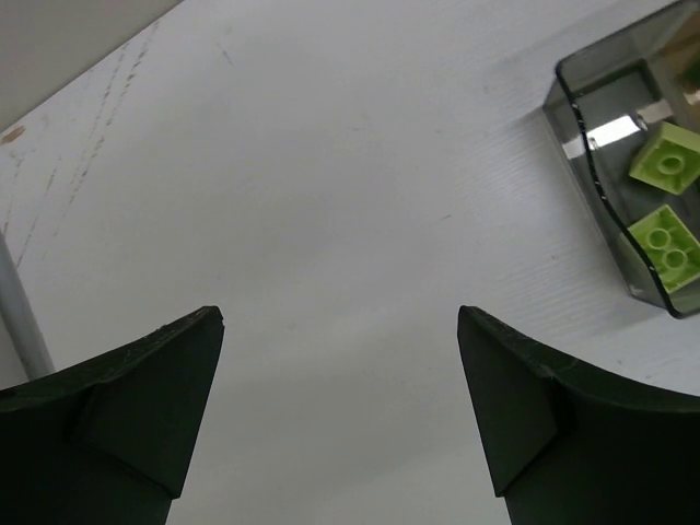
On which side, left or right, of the fingers is the bright green lego at (667,163)?
Answer:
right
What's the along-axis gap between the gripper tips and the bright green lego at (667,163)? In centimeters, please.
Answer:
13.5
